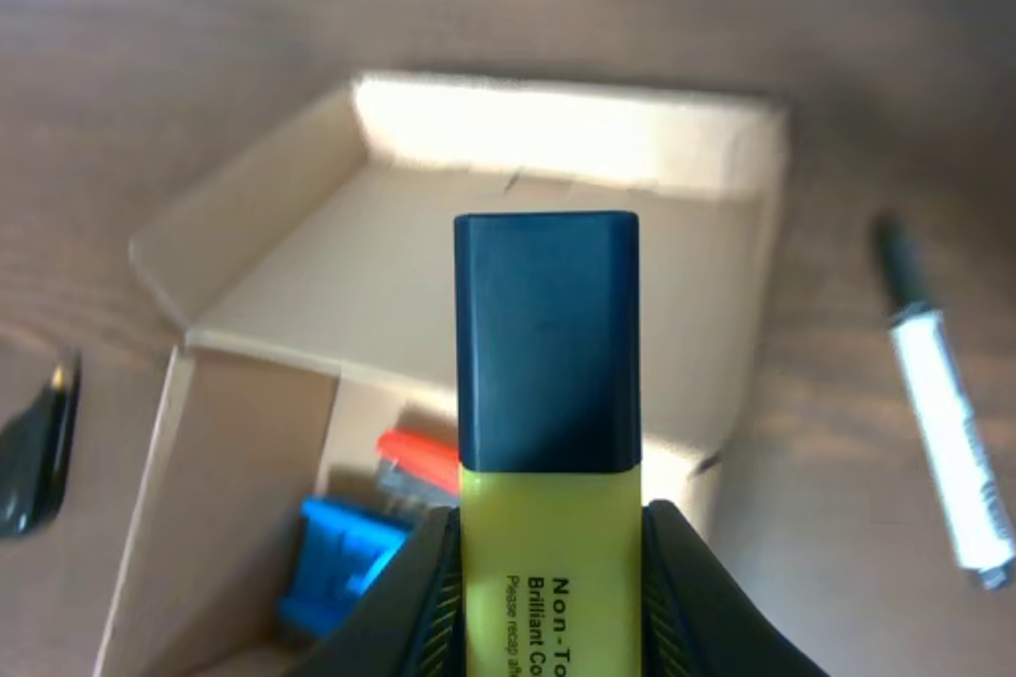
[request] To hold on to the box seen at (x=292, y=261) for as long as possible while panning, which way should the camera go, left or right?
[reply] Left
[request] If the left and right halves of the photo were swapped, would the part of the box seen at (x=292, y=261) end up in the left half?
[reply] No
